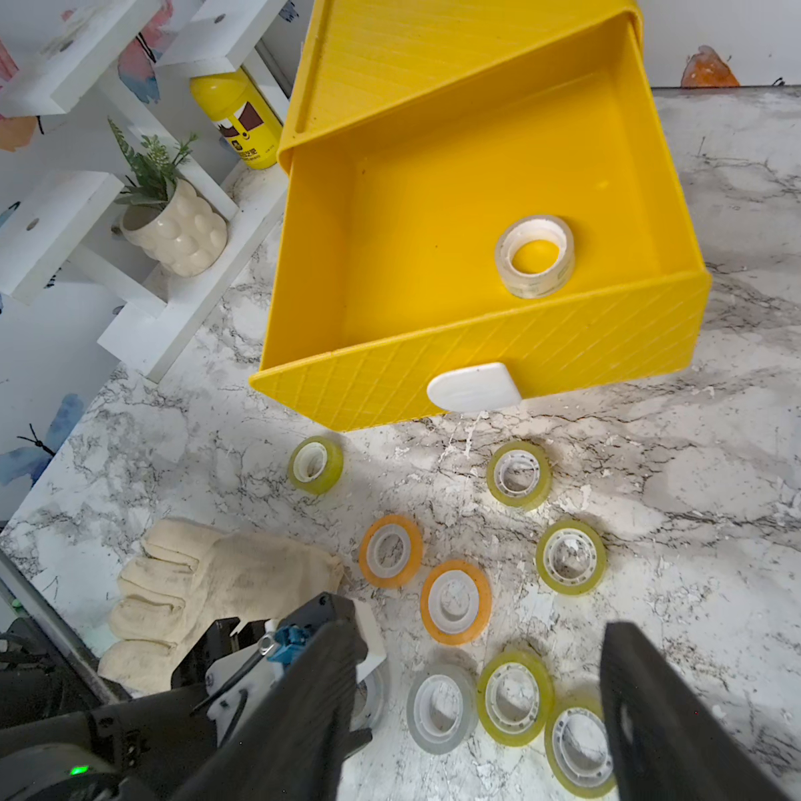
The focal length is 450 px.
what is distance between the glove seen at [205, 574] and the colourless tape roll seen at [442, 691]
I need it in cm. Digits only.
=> 24.2
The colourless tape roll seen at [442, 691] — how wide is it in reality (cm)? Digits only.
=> 4.7
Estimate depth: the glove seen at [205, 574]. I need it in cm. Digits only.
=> 40.6
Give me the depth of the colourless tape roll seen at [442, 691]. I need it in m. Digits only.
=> 0.311
